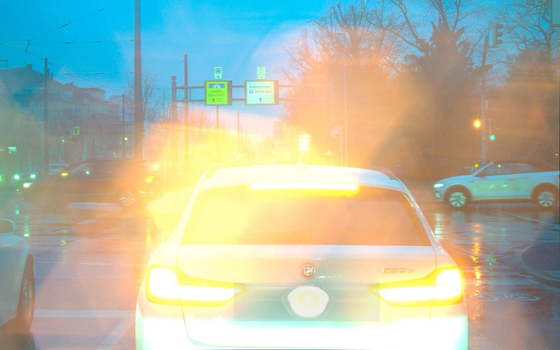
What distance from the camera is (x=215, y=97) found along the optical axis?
6903 centimetres

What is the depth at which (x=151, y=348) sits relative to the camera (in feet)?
16.0

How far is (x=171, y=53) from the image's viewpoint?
68784mm

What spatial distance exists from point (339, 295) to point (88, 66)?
45116 mm

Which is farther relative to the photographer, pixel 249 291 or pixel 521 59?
pixel 521 59

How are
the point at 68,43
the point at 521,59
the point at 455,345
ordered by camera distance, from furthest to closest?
the point at 68,43
the point at 521,59
the point at 455,345

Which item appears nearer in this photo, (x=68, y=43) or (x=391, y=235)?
(x=391, y=235)

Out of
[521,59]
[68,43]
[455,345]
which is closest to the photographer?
[455,345]

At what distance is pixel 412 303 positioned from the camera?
16.1 feet

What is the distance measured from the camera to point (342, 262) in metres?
4.90

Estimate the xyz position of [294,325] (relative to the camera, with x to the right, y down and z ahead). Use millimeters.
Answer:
(78, 748, 4888)

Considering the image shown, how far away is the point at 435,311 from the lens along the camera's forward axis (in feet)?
16.1

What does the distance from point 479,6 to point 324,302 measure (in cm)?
1269

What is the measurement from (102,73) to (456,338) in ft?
148

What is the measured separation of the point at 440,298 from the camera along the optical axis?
487 centimetres

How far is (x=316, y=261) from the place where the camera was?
4866 millimetres

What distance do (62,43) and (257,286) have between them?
45173 millimetres

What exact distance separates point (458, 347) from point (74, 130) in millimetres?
45206

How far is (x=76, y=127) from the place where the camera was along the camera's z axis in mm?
48674

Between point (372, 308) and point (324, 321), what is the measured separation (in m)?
0.26

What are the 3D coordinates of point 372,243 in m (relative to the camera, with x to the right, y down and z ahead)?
(0.46, 0.35, 4.91)

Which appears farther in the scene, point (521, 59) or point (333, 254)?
point (521, 59)

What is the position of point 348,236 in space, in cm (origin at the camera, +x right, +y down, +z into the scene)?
(34, 31, 489)
